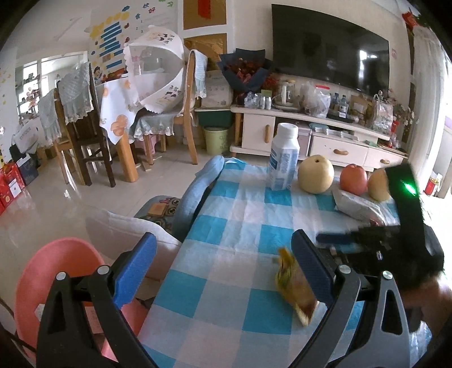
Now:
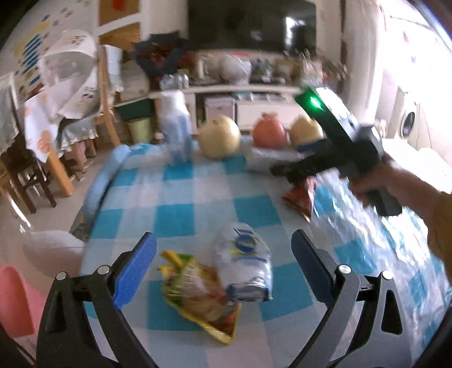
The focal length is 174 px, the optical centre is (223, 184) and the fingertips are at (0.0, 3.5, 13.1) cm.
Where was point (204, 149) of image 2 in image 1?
[301, 182]
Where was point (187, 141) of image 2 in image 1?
[291, 172]
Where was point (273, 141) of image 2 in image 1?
[357, 188]
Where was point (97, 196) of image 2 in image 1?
[197, 199]
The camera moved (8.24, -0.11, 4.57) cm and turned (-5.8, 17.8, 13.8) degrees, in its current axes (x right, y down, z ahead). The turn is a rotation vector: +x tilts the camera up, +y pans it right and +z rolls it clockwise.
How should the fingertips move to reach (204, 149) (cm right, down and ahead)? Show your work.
In image 1: (301, 182)
Lens distortion: too large to triangulate
Estimated depth ~ 31.7 cm
Right of the camera ~ -3.6 cm
Down from the camera ~ -6.5 cm
From the fingertips = (right, down, depth) - fingertips = (-3.6, -6.5, 31.7) - (0.0, 3.5, 13.1) = (-3.6, -10.0, 18.6) cm
Between the fingers? no
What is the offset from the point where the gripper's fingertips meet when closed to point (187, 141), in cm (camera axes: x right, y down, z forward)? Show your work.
In image 1: (291, 172)
Lens distortion: too large to triangulate
Estimated depth ~ 30.1 cm
Right of the camera ~ -6.4 cm
Down from the camera ~ -7.8 cm
From the fingertips = (right, down, depth) - fingertips = (-6.4, -7.8, 30.1) - (0.0, 3.5, 13.1) = (-6.4, -11.3, 17.0) cm
Between the fingers? no
